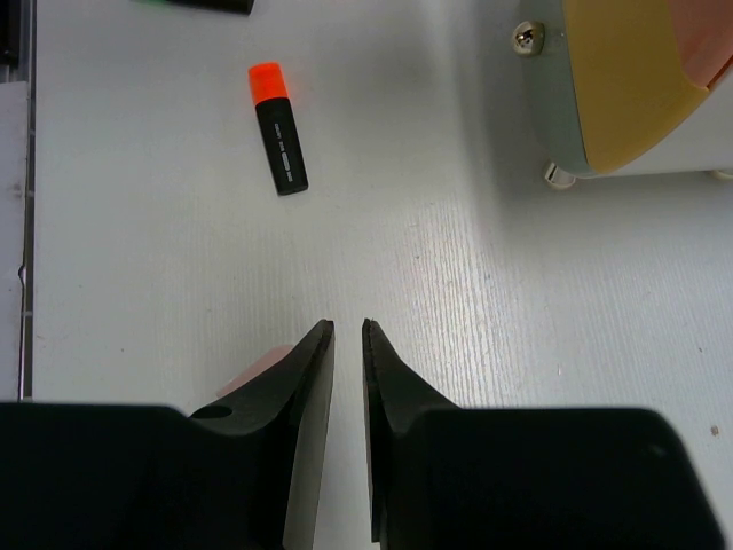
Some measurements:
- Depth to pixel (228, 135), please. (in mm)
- 354 millimetres
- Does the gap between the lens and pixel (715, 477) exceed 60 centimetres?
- no
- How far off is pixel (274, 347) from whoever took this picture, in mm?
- 323 millimetres
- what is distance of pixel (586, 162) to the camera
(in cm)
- 24.3 centimetres
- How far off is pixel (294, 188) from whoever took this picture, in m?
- 0.335 metres
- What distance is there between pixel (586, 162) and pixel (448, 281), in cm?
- 12.4 centimetres
